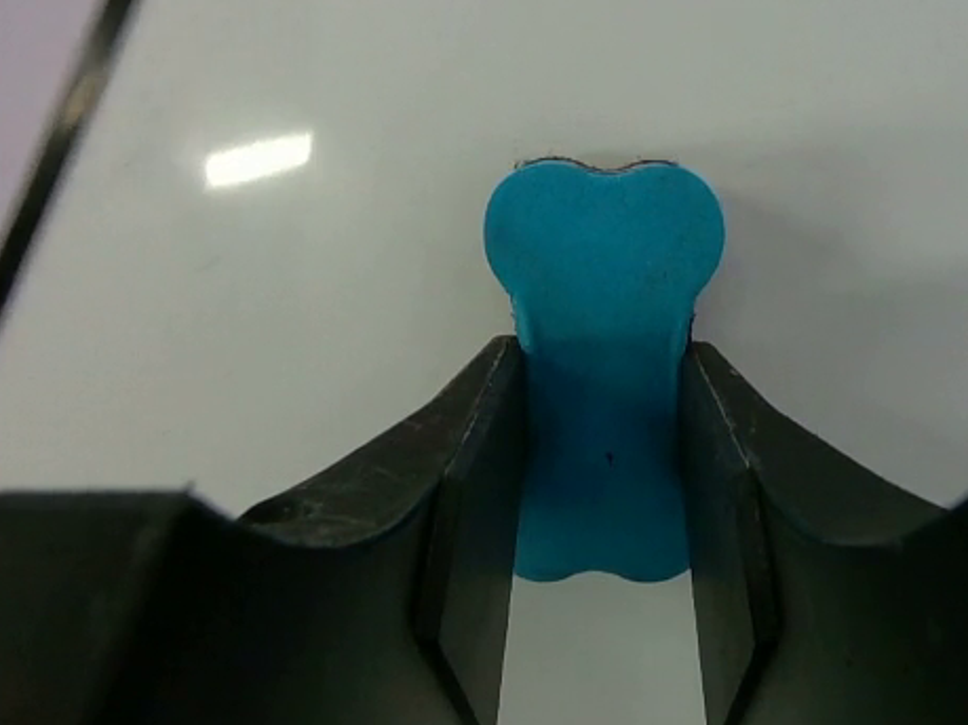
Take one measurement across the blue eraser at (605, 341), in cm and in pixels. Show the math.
Physical size ≈ 6.8 cm
Edges: (605, 171), (605, 570)
Size in the image = 570 - 171 = 399 px
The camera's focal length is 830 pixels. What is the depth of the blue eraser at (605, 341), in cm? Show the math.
Depth = focal length * physical size / size in the image = 830 * 6.8 / 399 = 14.1 cm
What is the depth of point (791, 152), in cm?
18.7
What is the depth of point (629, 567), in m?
0.143
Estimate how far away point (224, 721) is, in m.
0.040
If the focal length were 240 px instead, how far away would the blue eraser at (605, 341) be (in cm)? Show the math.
Depth = focal length * physical size / size in the image = 240 * 6.8 / 399 = 4.1 cm
